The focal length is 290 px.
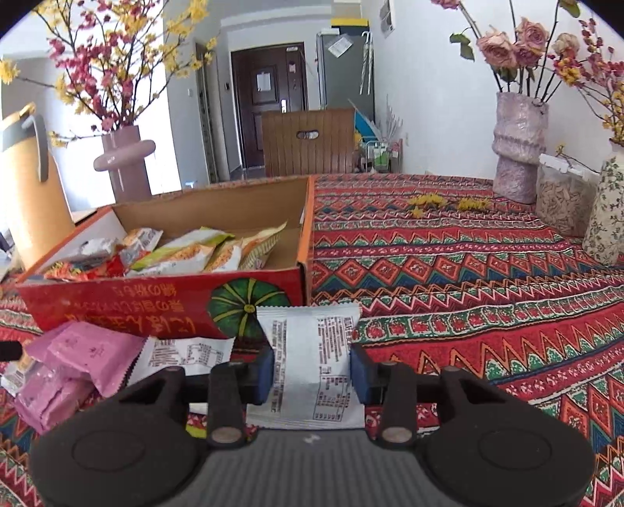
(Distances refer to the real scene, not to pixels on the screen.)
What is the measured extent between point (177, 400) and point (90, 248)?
0.28 metres

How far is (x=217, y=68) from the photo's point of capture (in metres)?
3.06

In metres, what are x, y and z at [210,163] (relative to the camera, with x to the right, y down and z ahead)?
(-1.308, -1.514, 3.324)

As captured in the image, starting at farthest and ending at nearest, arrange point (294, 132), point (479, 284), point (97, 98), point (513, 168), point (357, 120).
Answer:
point (357, 120) > point (294, 132) > point (513, 168) > point (97, 98) > point (479, 284)

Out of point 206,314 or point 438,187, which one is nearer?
point 206,314

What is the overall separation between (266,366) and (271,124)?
1.23 meters

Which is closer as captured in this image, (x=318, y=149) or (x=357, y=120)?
(x=318, y=149)

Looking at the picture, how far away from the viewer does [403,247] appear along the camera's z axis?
33.5 cm

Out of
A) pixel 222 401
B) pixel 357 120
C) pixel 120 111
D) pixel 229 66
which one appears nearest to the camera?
pixel 222 401

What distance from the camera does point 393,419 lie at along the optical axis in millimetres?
62

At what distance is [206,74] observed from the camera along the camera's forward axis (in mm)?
2984

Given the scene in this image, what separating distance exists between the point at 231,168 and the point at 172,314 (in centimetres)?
414.9

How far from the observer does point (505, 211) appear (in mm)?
448

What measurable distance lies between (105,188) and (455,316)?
3.58 meters

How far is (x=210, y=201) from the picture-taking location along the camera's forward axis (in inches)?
14.84

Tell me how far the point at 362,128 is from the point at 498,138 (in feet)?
6.24

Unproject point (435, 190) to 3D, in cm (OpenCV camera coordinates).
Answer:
(25.2, -18.8, 54.2)

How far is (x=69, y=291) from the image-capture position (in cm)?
18.6

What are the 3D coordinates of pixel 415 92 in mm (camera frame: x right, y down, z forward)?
(612, -1134, 1390)

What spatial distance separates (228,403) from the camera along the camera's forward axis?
0.07 m

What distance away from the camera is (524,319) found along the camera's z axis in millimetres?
213

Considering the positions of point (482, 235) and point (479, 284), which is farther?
point (482, 235)

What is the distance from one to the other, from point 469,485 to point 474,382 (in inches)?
1.75
